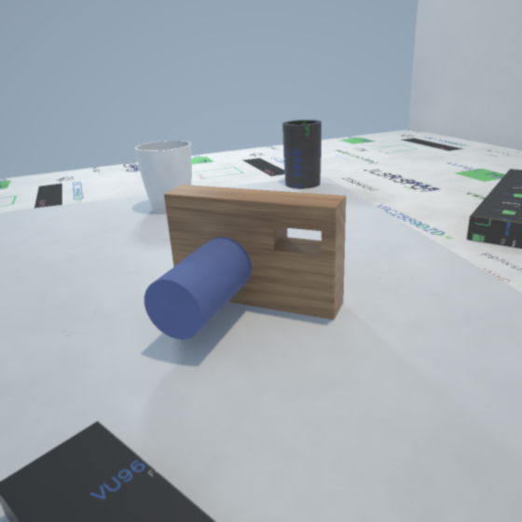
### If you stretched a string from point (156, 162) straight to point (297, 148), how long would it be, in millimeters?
158

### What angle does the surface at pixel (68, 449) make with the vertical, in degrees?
90

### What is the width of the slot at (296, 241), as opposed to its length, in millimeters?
14

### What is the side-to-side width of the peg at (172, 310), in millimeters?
34

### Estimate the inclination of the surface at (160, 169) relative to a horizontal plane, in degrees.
85

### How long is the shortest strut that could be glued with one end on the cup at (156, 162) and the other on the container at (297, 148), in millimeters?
110

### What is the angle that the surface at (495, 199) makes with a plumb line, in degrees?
90

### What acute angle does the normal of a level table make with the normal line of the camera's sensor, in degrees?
66

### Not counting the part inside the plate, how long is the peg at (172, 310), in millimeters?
60

